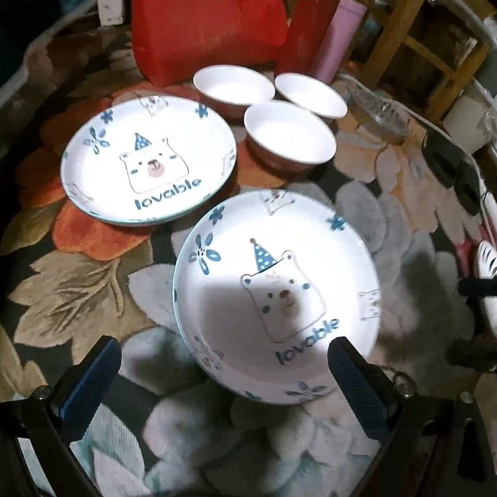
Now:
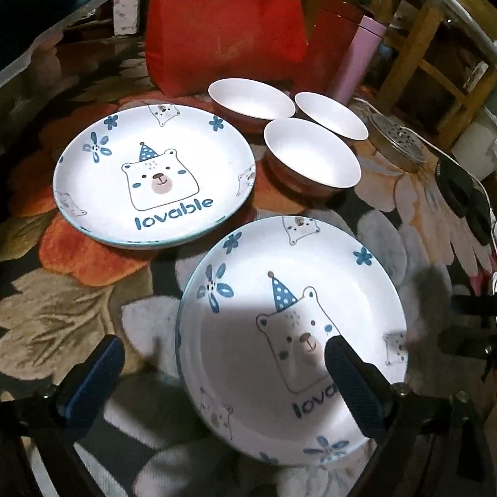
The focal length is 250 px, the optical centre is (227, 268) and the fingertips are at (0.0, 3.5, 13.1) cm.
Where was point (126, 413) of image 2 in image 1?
[135, 365]
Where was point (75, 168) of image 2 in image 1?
[79, 161]
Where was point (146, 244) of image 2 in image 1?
[145, 221]
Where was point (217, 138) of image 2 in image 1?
[202, 125]
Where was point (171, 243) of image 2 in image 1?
[166, 219]
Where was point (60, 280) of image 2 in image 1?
[74, 258]
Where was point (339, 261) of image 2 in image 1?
[314, 227]
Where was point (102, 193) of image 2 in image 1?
[105, 180]
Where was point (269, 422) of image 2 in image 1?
[254, 366]
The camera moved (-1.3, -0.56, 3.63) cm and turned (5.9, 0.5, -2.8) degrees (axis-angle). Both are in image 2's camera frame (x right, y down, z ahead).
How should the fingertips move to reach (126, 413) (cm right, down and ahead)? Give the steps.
In image 1: (135, 365)
Lens distortion: too large to triangulate
Depth by eye ≈ 14.8 cm
Right of the camera ≈ -7.3 cm
Down from the camera ≈ 10.5 cm
From the fingertips = (right, down, depth) − fingertips = (-7.3, 10.5, 14.8) − (0.0, 3.5, 13.1) = (-7.3, 7.0, 1.7) cm
Between the fingers? no
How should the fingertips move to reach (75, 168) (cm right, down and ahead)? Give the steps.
In image 1: (79, 161)
Lens distortion: too large to triangulate
Depth by eye ≈ 20.0 cm
Right of the camera ≈ -15.1 cm
Down from the camera ≈ -10.0 cm
From the fingertips = (right, down, depth) − fingertips = (-15.1, -10.0, 20.0) − (0.0, 3.5, 13.1) = (-15.1, -13.5, 6.9) cm
Between the fingers? no
